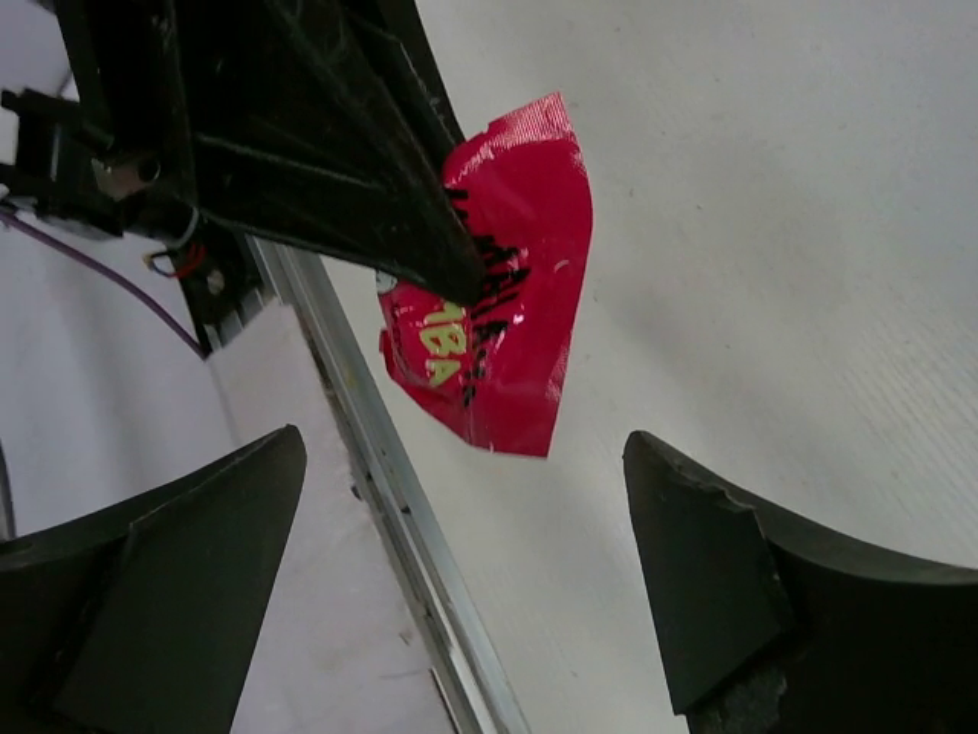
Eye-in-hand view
fingers to the red packet forward along the gripper's pointing direction ... 2 centimeters.
